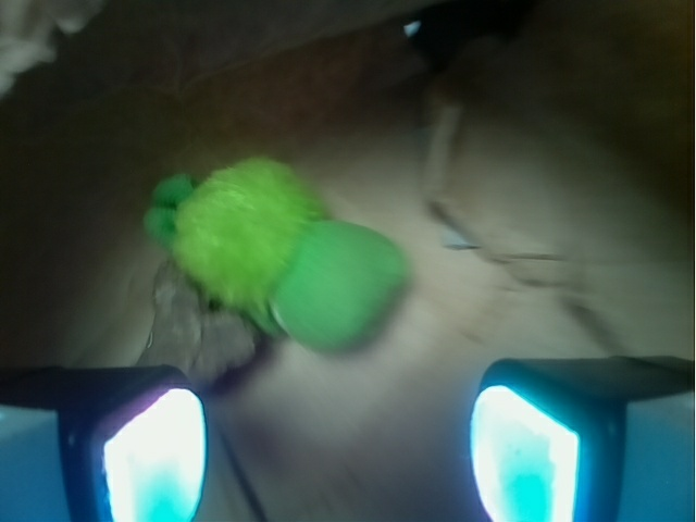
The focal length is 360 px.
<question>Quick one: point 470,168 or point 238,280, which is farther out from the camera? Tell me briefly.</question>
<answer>point 470,168</answer>
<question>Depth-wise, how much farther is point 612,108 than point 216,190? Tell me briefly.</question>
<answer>2.1cm, approximately.</answer>
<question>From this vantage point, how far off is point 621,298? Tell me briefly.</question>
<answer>I'd say 10.5cm.</answer>
